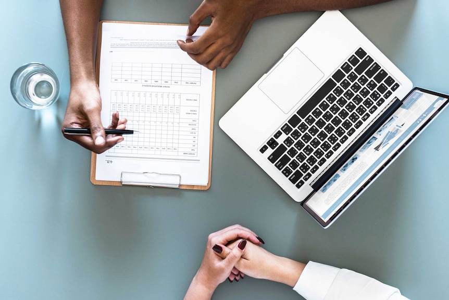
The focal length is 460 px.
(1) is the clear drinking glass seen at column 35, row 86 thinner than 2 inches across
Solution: Nope.
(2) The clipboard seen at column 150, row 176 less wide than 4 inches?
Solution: Nope.
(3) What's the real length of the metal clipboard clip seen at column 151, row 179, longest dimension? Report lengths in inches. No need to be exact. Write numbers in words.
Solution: Four inches.
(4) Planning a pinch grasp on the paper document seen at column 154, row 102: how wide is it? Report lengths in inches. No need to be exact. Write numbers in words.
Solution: Eight inches.
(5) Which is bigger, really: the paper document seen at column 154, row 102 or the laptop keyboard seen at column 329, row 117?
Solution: The paper document.
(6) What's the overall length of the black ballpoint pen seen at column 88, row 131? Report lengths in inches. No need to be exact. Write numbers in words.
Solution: Five inches.
